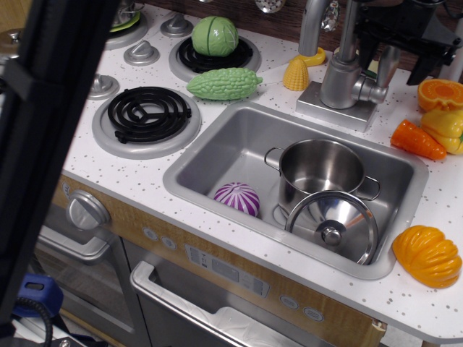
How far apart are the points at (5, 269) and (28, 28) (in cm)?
9.5
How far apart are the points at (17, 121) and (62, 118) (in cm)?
1.5
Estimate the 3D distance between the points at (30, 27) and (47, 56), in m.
0.015
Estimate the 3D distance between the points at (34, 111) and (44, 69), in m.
0.015
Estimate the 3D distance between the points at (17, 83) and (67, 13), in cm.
3.4
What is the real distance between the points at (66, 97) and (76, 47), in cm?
1.9
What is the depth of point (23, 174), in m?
0.162
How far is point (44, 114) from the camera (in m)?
0.156
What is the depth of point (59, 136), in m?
0.166
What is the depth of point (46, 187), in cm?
17.3
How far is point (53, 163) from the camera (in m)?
0.170
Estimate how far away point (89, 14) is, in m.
0.149
